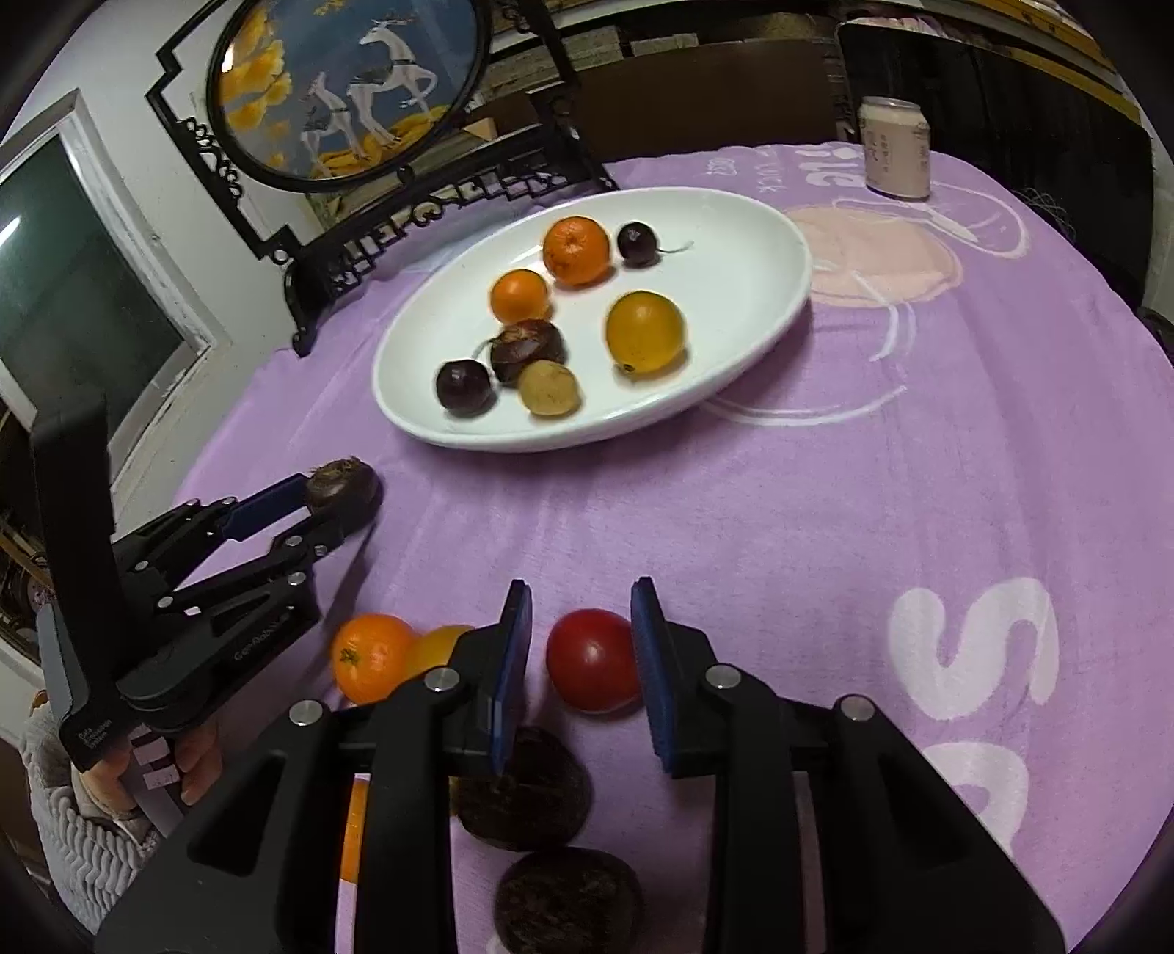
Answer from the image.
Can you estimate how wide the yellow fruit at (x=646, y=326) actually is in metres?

0.034 meters

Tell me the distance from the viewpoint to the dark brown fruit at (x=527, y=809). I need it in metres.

0.098 meters

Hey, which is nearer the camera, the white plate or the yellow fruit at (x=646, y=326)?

the yellow fruit

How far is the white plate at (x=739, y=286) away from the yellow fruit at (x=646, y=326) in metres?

0.087 meters

